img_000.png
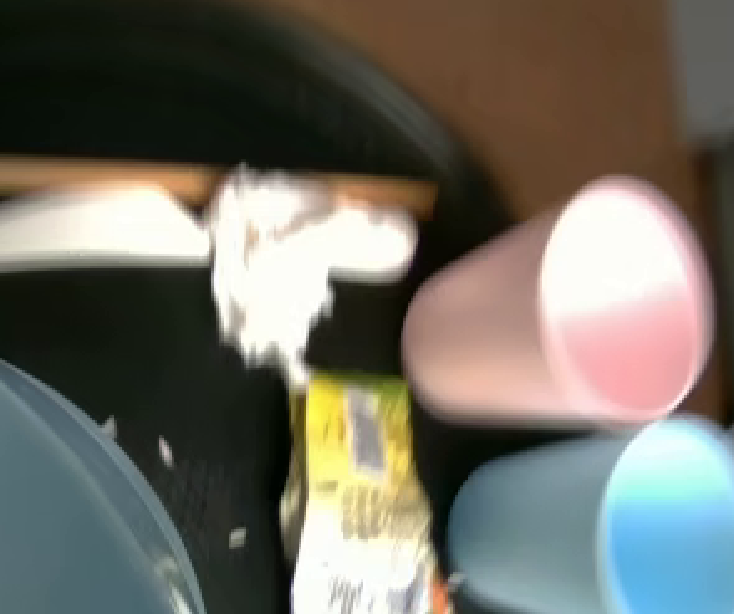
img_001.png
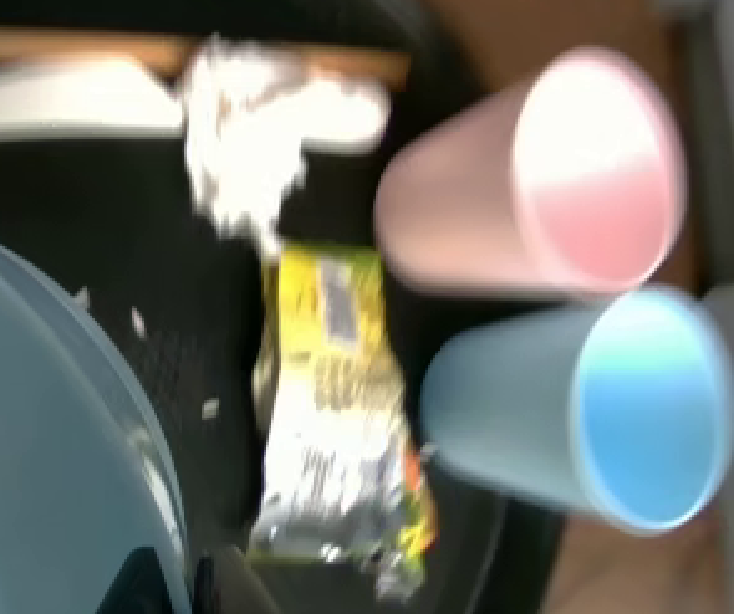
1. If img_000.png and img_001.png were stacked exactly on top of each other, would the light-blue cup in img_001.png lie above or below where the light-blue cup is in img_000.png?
Above.
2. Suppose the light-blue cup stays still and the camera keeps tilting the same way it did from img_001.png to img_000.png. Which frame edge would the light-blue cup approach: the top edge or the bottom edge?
The bottom edge.
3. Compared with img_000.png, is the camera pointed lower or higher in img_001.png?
Lower.
